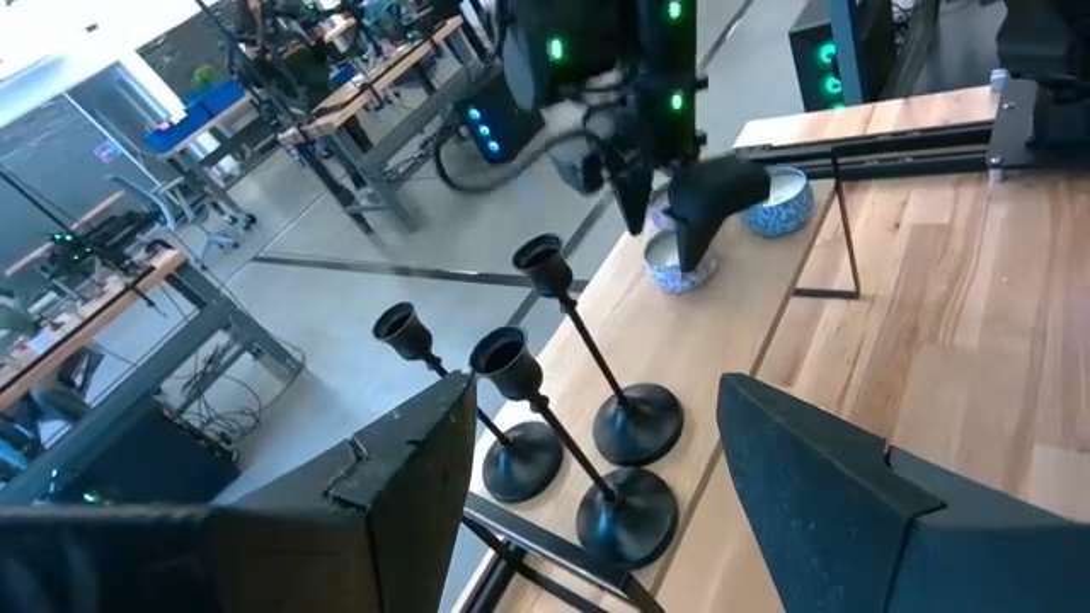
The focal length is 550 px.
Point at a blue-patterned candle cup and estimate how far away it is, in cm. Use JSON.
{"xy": [774, 218], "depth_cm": 47.1}
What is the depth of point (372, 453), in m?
0.072
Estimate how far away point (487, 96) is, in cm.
355.4
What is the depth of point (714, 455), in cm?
36.9
